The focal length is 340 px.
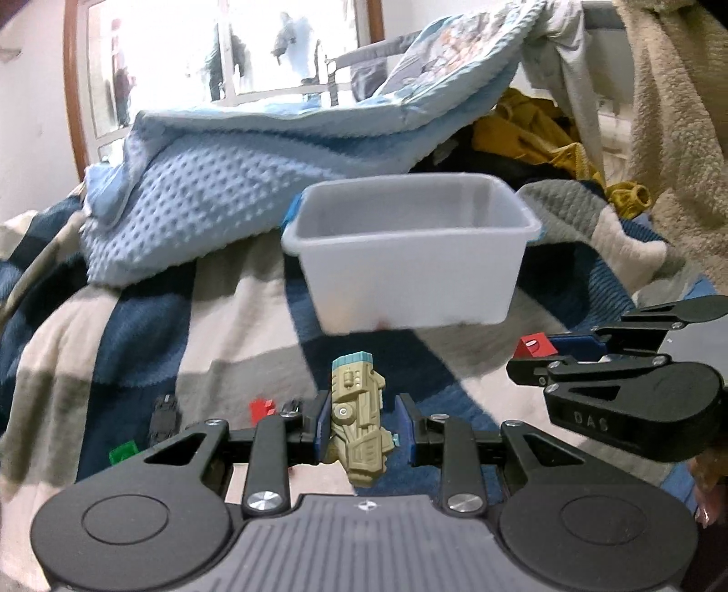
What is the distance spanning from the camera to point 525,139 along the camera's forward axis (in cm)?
53.7

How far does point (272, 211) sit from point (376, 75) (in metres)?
0.983

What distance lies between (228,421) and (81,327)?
0.870ft

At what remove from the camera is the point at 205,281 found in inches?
18.78

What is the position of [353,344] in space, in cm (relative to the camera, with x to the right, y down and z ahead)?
(-1.2, 2.5, 40.3)

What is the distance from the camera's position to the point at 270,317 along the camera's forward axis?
0.458m

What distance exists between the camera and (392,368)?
36.1cm

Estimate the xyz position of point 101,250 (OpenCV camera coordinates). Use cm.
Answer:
(-39.5, -11.0, 39.0)

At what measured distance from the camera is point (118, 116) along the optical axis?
1.813 meters

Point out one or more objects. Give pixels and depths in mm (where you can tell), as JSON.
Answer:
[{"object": "white plastic bin", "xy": [410, 278], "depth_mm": 359}, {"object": "light blue dotted blanket", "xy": [205, 205], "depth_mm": 421}, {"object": "tan toy vehicle", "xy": [358, 426], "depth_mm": 137}, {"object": "green brick", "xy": [122, 453]}, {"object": "block", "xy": [535, 346], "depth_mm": 202}]

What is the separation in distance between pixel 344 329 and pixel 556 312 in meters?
0.282

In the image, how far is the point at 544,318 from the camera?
395mm

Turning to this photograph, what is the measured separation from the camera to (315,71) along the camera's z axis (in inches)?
91.37

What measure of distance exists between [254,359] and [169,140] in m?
0.395

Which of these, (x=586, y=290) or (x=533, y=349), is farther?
(x=586, y=290)

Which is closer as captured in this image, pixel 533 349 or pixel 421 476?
pixel 533 349

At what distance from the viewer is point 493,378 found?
33.2 centimetres

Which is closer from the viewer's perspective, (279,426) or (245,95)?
(279,426)
